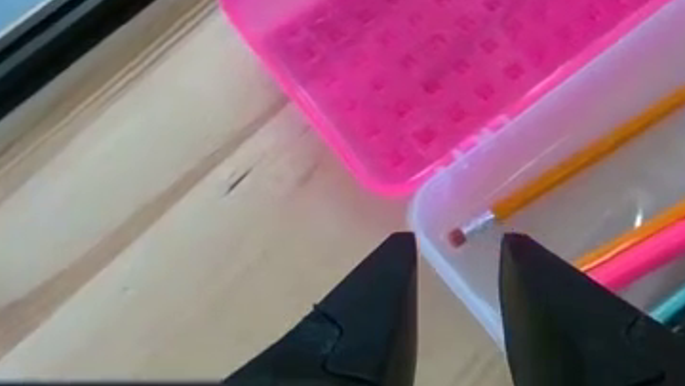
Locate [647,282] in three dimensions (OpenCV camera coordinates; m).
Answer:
(0.120, 0.035, 0.233)

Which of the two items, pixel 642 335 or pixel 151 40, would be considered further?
pixel 151 40

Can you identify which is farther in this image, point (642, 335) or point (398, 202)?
point (398, 202)

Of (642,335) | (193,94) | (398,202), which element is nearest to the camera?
(642,335)

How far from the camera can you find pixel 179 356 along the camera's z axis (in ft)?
0.836

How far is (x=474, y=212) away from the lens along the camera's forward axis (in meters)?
0.245

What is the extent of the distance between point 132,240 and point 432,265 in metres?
0.129

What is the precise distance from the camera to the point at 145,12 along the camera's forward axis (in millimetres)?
319

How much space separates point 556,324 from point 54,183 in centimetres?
26.7

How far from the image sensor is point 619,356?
6.2cm

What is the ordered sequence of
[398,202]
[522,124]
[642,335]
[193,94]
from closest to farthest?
[642,335] < [522,124] < [398,202] < [193,94]

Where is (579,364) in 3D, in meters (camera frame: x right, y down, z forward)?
(0.027, 0.019, 0.068)

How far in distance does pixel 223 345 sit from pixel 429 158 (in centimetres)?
11.3

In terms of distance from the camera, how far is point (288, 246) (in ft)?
0.868

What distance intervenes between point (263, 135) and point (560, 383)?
224 mm

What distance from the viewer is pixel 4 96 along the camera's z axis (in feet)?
0.995

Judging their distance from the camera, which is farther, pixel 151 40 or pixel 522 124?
pixel 151 40

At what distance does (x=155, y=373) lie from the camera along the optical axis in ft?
0.833

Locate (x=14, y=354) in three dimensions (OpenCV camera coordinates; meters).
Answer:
(-0.131, 0.064, 0.265)

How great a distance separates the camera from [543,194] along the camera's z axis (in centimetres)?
25.1

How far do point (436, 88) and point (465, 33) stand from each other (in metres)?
0.032

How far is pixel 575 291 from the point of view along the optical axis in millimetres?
78
